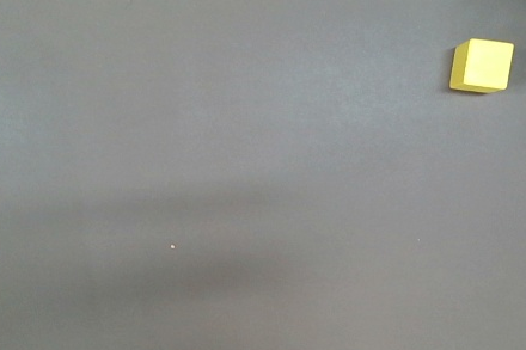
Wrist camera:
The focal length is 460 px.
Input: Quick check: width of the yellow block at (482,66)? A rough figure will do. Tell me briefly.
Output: The yellow block at (482,66) has a width of 0.06 meters.
